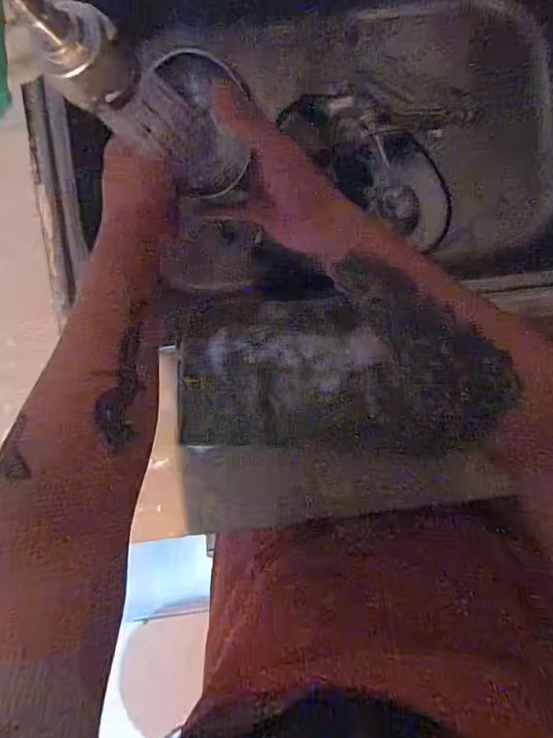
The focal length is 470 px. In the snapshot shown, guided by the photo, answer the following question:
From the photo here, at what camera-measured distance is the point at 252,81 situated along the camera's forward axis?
19.98 inches

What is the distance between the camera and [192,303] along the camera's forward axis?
1.429 ft

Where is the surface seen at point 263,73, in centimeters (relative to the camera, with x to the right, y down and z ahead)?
(-1.6, -34.4, 50.3)

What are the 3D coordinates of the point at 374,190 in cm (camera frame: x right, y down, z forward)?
(11.9, -21.7, 54.2)

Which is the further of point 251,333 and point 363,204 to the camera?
point 363,204

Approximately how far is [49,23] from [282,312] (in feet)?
0.929

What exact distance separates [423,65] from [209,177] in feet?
0.991

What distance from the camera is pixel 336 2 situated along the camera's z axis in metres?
0.457

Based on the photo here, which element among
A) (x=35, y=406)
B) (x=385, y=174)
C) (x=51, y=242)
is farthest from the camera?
(x=385, y=174)

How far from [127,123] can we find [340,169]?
0.273 meters

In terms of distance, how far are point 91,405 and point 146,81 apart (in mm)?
256

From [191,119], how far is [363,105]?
25.1cm

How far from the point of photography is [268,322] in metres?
0.448

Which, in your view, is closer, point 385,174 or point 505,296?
point 505,296

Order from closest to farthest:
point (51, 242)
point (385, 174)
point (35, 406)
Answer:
point (35, 406), point (51, 242), point (385, 174)

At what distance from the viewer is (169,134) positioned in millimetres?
381

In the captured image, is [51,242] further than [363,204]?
No

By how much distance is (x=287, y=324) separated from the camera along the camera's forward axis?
0.448 meters

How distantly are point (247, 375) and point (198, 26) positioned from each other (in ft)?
1.217

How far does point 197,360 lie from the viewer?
1.488 feet

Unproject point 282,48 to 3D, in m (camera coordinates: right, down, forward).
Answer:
(0.006, -0.365, 0.487)

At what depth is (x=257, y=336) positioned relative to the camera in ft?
1.477

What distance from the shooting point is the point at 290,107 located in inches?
20.83
